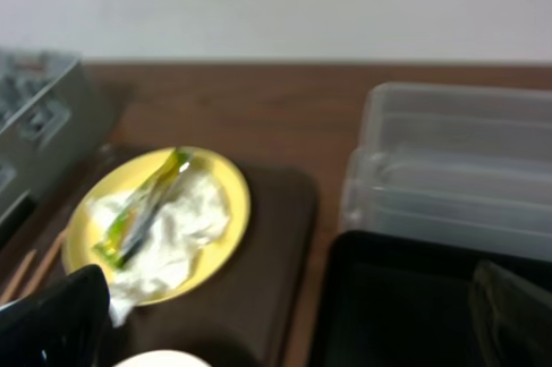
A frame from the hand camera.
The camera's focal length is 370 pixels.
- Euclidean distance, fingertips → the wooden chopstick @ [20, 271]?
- About 38cm.
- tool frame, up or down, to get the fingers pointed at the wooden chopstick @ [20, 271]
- Down.
